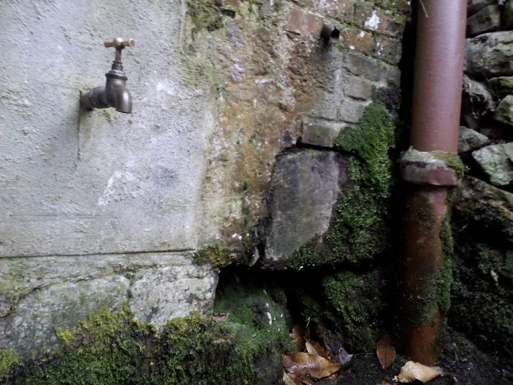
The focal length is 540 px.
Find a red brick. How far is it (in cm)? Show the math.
Pixel: (304, 23)
Opposite edges: (288, 17), (321, 29)
Size in pixels = sqrt((321 - 288)**2 + (29 - 17)**2) = 35 px
Physical size ~ 6.3 cm
Depth = focal length * physical size / size in pixels = 540 * 6.3 / 35 = 97.2 cm
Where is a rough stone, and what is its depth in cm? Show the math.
Pixel: (301, 201)
Opposite edges: (272, 265), (322, 151)
Size in pixels = sqrt((322 - 272)**2 + (265 - 151)**2) = 124 px
Physical size ~ 22.8 cm
Depth = focal length * physical size / size in pixels = 540 * 22.8 / 124 = 99.3 cm
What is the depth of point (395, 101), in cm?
108.7
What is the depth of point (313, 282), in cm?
110.0
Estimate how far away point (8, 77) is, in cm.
73.8
